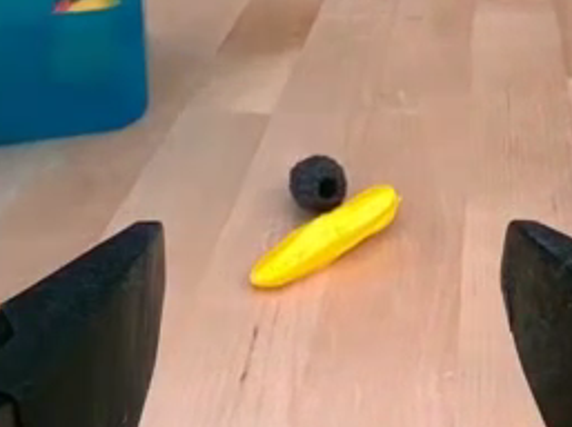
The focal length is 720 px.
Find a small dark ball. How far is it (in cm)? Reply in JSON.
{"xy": [319, 174], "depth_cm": 28.0}
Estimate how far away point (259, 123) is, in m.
0.348
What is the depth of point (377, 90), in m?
0.363
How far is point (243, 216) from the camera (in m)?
0.293
